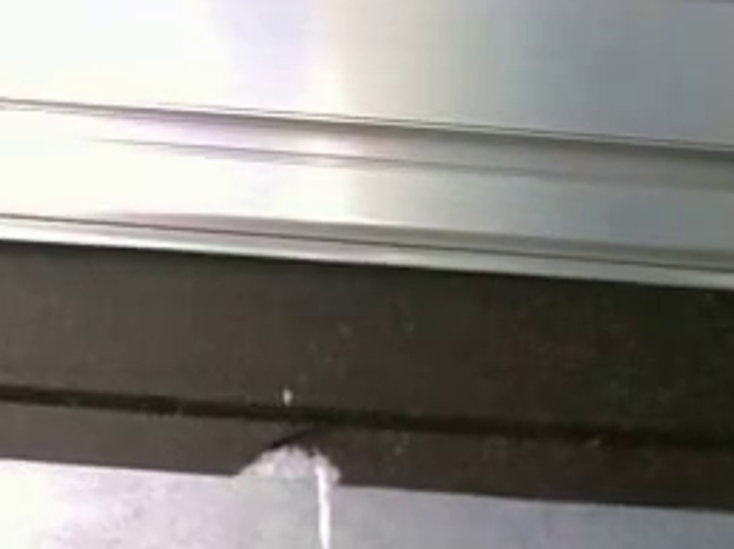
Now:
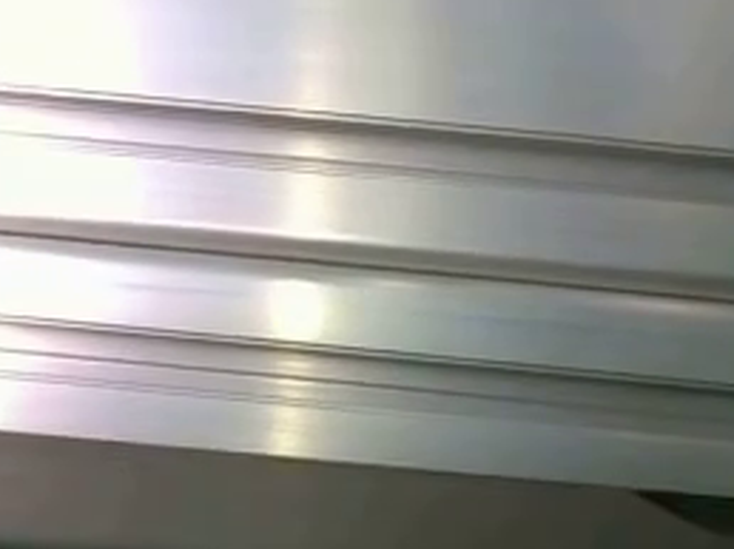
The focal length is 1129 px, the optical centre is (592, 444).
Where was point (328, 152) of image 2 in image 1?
[531, 159]
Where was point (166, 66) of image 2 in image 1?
[398, 91]
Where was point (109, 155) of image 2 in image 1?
[344, 164]
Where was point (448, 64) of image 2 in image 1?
[632, 85]
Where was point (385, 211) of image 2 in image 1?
[576, 208]
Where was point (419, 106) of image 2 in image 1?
[609, 120]
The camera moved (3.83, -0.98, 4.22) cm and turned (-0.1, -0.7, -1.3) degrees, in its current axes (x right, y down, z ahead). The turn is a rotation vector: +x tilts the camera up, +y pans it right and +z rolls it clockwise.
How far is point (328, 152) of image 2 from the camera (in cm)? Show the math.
Same point in image 1: (531, 159)
Lens distortion: small
Corrected for the turn = (531, 159) rotated by (0.1, 0.7, 1.3) degrees = (551, 156)
Parallax in x = 551 − 328 = 223 px
Pixels from centre = 551 − 592 = -41 px
Depth = (focal length × move right − pixels from centre × move ahead) ÷ parallax = (1129 × 3.83 − (-41) × 4.22) ÷ 223 = (4324.07 − (-173.02)) ÷ 223 = 4497.09 ÷ 223 = 20.2 cm
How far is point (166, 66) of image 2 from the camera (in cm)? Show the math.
Same point in image 1: (398, 91)
Lens distortion: small
Corrected for the turn = (398, 91) rotated by (0.1, 0.7, 1.3) degrees = (420, 85)
Parallax in x = 420 − 166 = 254 px
Pixels from centre = 420 − 592 = -172 px
Depth = (focal length × move right − pixels from centre × move ahead) ÷ parallax = (1129 × 3.83 − (-172) × 4.22) ÷ 254 = (4324.07 − (-725.84)) ÷ 254 = 5049.91 ÷ 254 = 19.9 cm
